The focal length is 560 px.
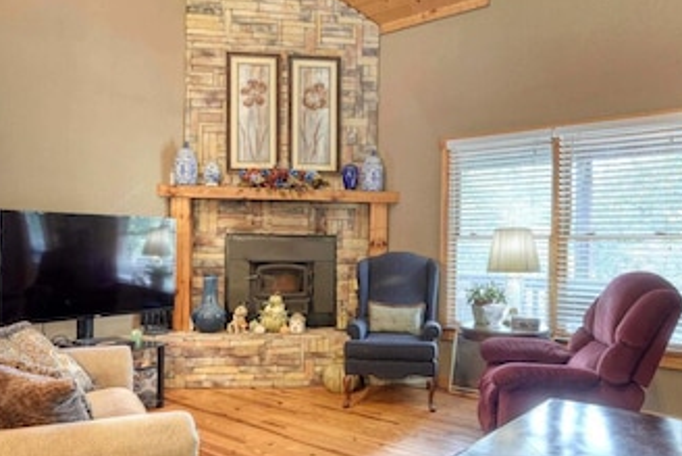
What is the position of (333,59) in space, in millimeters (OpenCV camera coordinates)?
(-46, -1517, 5215)

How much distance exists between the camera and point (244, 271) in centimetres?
505

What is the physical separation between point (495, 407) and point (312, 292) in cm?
244

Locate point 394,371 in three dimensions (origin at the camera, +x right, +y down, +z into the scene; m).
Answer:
(0.40, 1.05, 4.05)

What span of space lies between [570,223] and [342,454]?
2379 millimetres

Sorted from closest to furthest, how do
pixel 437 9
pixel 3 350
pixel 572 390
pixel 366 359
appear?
pixel 3 350 → pixel 572 390 → pixel 366 359 → pixel 437 9

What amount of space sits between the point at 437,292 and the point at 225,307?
186 cm

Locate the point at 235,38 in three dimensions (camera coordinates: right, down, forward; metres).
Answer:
(-0.91, -1.66, 5.15)

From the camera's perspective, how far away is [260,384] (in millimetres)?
4635

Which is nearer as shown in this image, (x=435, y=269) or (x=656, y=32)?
(x=656, y=32)

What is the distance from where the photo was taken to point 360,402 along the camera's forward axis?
4.24 metres

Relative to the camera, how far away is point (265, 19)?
520 centimetres

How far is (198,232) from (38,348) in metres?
2.75

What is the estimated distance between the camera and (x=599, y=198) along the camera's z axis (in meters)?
4.02

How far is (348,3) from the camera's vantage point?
17.3 feet

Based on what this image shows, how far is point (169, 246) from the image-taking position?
4.67 meters

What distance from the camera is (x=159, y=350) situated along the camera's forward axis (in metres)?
4.27

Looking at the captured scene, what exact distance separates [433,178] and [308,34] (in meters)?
1.74

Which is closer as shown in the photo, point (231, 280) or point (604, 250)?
point (604, 250)

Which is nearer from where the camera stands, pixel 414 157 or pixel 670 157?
pixel 670 157

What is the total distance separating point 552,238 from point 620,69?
1285 mm

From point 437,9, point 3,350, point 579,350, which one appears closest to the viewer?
point 3,350

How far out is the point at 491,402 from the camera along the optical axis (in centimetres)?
294
